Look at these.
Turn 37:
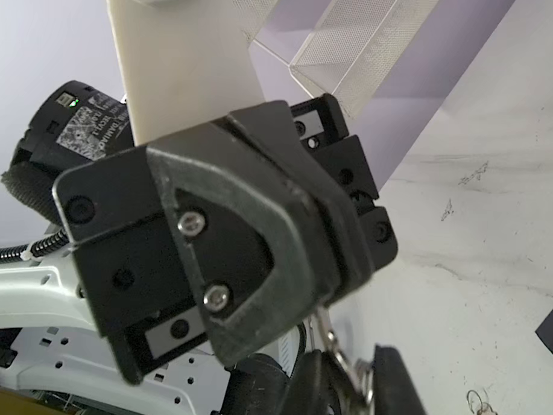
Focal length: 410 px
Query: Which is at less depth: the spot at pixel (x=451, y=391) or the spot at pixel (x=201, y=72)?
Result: spot at pixel (x=201, y=72)
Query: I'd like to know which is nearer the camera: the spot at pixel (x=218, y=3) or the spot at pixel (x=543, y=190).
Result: spot at pixel (x=218, y=3)
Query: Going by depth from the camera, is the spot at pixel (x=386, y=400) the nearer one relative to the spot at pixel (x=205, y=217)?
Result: Yes
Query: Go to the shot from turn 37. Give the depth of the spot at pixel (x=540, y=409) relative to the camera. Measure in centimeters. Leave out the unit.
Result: 30.1
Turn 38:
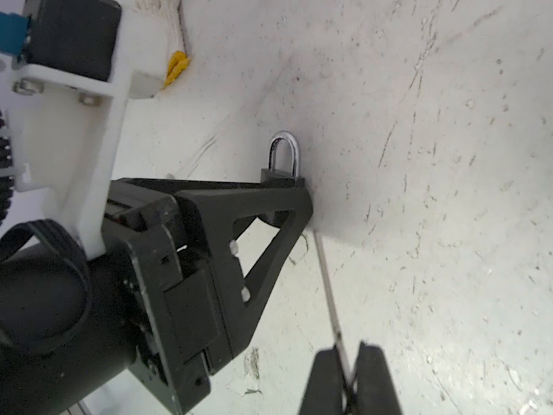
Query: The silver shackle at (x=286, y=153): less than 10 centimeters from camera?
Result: No
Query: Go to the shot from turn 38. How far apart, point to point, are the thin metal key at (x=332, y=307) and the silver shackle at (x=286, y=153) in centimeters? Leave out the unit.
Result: 8.4
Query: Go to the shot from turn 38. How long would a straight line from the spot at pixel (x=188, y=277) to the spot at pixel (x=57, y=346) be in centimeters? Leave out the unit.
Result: 4.4
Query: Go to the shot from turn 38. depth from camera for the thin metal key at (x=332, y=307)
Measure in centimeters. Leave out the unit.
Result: 22.3
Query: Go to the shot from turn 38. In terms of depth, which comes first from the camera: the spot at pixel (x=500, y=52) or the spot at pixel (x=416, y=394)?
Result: spot at pixel (x=500, y=52)
